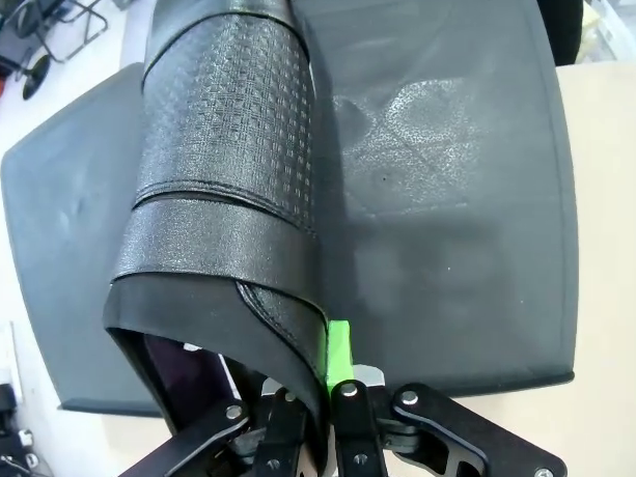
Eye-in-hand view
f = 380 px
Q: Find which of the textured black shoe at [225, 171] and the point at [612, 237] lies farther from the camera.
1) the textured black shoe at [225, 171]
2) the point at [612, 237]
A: 2) the point at [612, 237]
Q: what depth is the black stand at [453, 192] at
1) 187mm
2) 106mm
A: 1) 187mm
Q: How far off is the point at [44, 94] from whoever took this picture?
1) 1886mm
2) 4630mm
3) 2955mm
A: 1) 1886mm
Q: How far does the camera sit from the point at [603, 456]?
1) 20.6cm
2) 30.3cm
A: 1) 20.6cm
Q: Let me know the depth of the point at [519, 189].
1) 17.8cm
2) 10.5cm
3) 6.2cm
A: 1) 17.8cm
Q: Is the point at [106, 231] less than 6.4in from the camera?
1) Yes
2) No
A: 2) No
